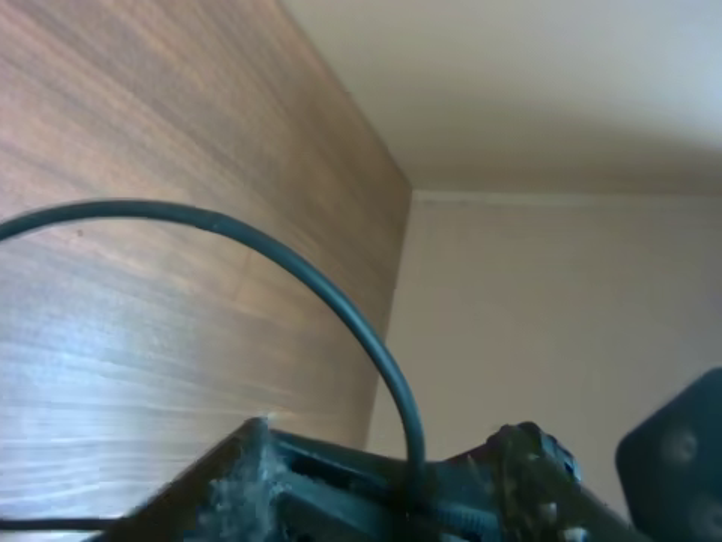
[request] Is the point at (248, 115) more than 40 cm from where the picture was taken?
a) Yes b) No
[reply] a)
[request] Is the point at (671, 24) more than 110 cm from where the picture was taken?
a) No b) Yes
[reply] a)
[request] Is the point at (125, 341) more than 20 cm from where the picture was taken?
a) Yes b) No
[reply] a)
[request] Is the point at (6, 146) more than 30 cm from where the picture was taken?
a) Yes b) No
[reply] a)
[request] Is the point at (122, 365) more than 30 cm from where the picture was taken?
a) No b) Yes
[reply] b)
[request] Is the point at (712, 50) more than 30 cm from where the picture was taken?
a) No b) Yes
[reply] b)
